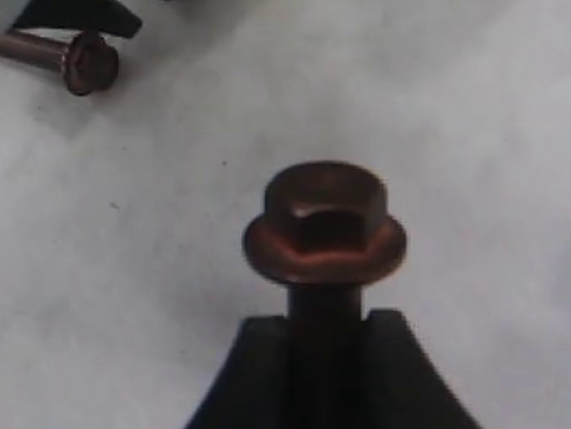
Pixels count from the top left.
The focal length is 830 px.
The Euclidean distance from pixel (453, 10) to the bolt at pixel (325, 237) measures 17.0 cm.
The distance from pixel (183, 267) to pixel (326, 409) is 15.6 cm.
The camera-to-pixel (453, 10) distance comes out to 24.8 cm.
